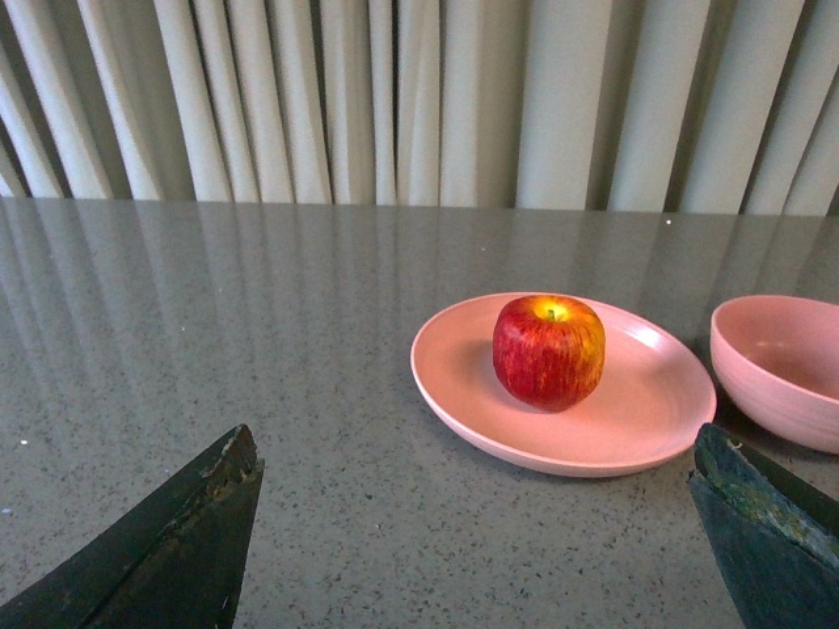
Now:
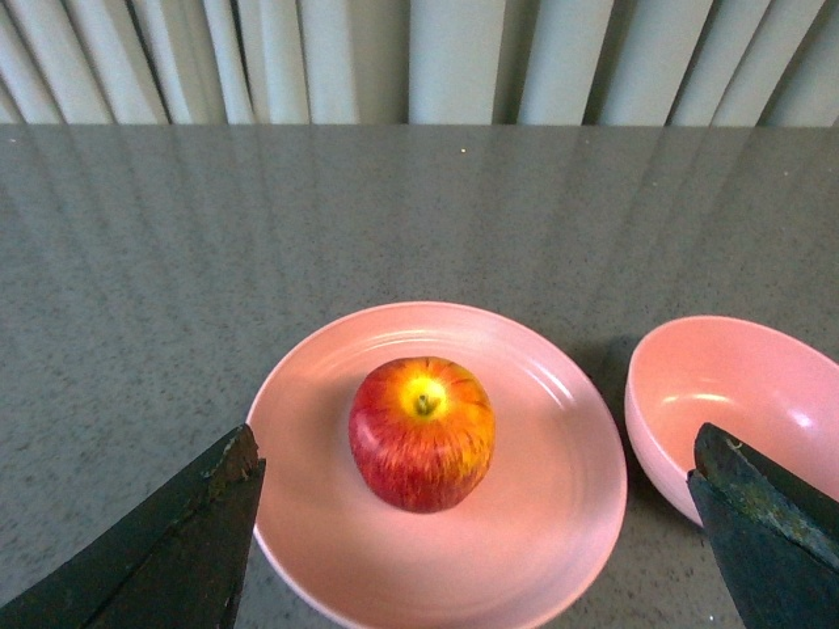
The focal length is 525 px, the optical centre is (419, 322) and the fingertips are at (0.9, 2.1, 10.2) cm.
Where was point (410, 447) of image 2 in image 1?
[545, 331]
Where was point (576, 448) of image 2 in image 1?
[671, 391]
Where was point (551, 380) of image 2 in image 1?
[648, 346]
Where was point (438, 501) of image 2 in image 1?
[563, 383]
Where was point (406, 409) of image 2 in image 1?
[539, 315]
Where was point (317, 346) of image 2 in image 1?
[460, 312]
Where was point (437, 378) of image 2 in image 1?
[560, 301]
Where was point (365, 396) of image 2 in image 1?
[508, 308]
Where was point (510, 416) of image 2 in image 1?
[615, 369]
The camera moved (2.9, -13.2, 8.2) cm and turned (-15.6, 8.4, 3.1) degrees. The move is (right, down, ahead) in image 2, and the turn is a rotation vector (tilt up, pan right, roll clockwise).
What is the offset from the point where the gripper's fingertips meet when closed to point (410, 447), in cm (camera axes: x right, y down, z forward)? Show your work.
In image 1: (545, 331)
Lens distortion: small
With the camera's turn undone = (545, 331) rotated by (15.6, -8.4, -3.1) degrees = (465, 182)
Disparity in y = 182 - 447 = -265 px
Pixels from centre = 182 - 322 = -140 px
Depth = (focal length * move down - pixels from centre * move ahead) / disparity = (525 * (-13.2) - (-140) * 8.2) / (-265) = (-6930 - (-1148)) / (-265) = -5782 / (-265) = 21.8 cm
Right of the camera = (x - centre x) * depth / focal length = (410 - 419) * 21.8 / 525 = -0.4 cm
Down from the camera = (y - centre y) * depth / focal length = (447 - 322) * 21.8 / 525 = 5.2 cm
Offset = (right, down, depth) - fingertips = (-0.4, 5.2, 21.8) - (0.9, 2.1, 10.2) = (-1.3, 3.1, 11.6) cm
Between the fingers? no
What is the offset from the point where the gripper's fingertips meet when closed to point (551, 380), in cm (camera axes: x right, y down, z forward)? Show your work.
In image 1: (648, 346)
Lens distortion: small
With the camera's turn undone = (648, 346) rotated by (15.6, -8.4, -3.1) degrees = (563, 193)
Disparity in y = 193 - 380 = -187 px
Pixels from centre = 193 - 322 = -129 px
Depth = (focal length * move down - pixels from centre * move ahead) / disparity = (525 * (-13.2) - (-129) * 8.2) / (-187) = (-6930 - (-1057.8)) / (-187) = -5872.2 / (-187) = 31.4 cm
Right of the camera = (x - centre x) * depth / focal length = (551 - 419) * 31.4 / 525 = 7.9 cm
Down from the camera = (y - centre y) * depth / focal length = (380 - 322) * 31.4 / 525 = 3.5 cm
Offset = (right, down, depth) - fingertips = (7.9, 3.5, 31.4) - (0.9, 2.1, 10.2) = (7.0, 1.4, 21.2) cm
Between the fingers? no
